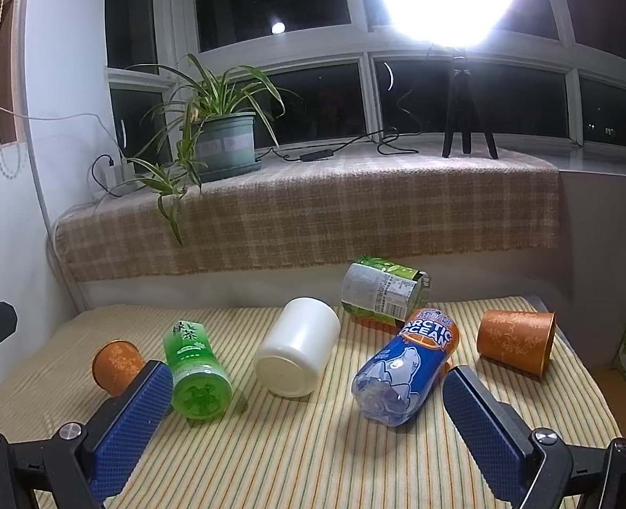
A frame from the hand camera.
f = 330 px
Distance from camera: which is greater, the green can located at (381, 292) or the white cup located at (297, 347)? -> green can
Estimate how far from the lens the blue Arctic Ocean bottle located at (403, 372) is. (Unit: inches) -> 10.2
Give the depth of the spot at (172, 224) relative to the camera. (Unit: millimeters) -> 407
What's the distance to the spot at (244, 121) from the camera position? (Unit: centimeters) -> 58.1
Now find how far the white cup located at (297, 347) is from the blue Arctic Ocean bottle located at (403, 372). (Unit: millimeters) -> 105
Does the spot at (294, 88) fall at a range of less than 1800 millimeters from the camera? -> yes
